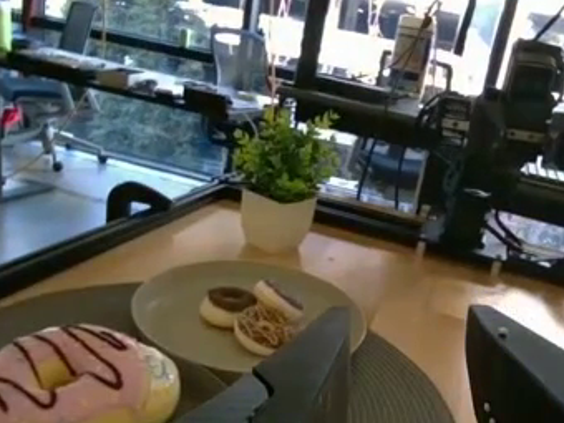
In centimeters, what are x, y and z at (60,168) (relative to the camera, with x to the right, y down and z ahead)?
(-122.4, -23.6, 323.8)

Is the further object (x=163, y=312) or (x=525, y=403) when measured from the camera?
(x=163, y=312)

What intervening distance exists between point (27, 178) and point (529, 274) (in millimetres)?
2779

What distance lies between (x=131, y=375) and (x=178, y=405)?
0.273 feet

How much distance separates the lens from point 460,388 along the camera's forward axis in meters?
0.42

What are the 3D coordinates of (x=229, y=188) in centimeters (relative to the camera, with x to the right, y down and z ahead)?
(-7.5, -3.4, 82.7)

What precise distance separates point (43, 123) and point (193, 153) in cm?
74.9

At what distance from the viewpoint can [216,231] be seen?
0.70 meters

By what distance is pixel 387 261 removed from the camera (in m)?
0.69

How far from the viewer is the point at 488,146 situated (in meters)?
0.56

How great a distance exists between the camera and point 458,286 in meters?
0.64

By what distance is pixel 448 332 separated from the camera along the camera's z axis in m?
0.52

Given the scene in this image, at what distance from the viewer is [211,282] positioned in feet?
1.76

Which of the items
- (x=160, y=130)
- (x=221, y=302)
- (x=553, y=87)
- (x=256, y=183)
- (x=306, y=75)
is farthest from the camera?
(x=160, y=130)

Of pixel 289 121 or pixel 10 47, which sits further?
pixel 10 47

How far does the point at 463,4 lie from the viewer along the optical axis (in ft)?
3.29

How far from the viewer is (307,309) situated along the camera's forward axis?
515mm

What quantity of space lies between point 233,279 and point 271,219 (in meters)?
0.12

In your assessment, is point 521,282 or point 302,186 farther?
point 521,282

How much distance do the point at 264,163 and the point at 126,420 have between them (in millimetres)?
385

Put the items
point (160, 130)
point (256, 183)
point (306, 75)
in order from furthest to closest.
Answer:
point (160, 130) > point (306, 75) > point (256, 183)

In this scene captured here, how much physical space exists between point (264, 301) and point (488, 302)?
0.30 metres

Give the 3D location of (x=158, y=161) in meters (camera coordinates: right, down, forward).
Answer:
(-0.686, -0.278, 3.204)
